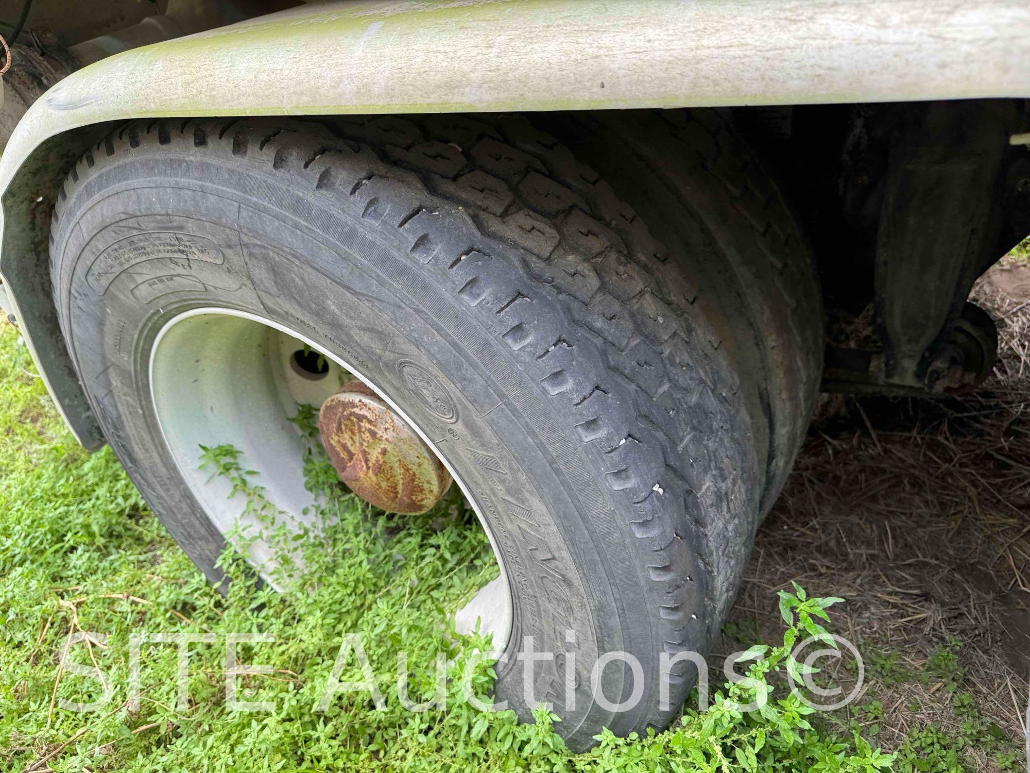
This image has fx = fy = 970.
[INFO] the rusty hub cap distance from lens (centimeters): 105.5
[INFO] distance the surface at (393,619) to the surface at (194,537) (centimeters): 31.4
[INFO] sensor-to-surface at (194,537) distance (centimeters): 129.2
[INFO] the white wheel rim camera depth (centimeters): 130.5
